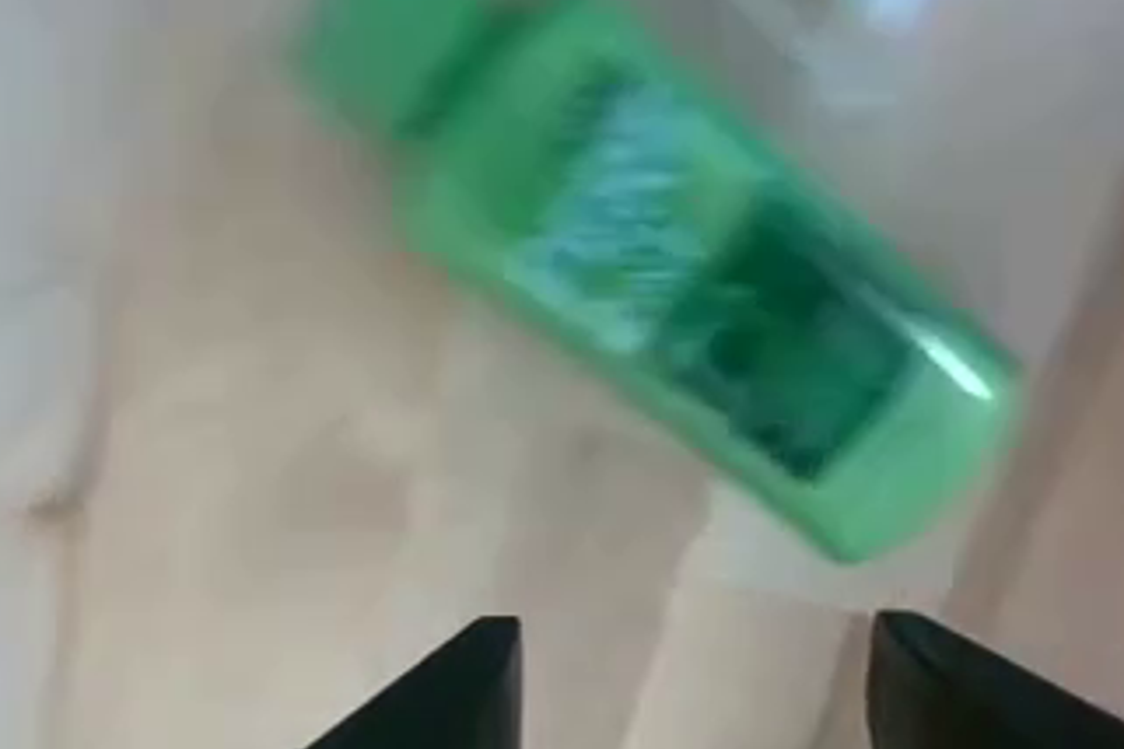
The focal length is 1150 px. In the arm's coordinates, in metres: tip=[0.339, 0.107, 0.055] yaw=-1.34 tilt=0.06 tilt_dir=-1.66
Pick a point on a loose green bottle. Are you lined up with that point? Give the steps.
Loose green bottle: pixel (663, 302)
Spot straight below the gripper: (661, 451)
Offset right in the picture ≈ -0.003 m
Offset up in the picture ≈ 0.028 m
Picture right, in the arm's axes = (cos(yaw), sin(yaw)) = (cos(-1.34), sin(-1.34)) = (0.229, -0.973)
Picture up, in the arm's axes = (-sin(yaw), cos(yaw)) = (0.973, 0.229)
Move = offset right · picture right + offset up · picture up = -0.003 · (0.229, -0.973) + 0.028 · (0.973, 0.229) = (0.027, 0.009) m
Goal = tip + move = (0.339, 0.107) + (0.027, 0.009) = (0.366, 0.116) m
Distance to move = √(0.027² + 0.009²) = 0.028 m
Lined up (within 0.02 m)? 0.028 ≥ 0.02, so no
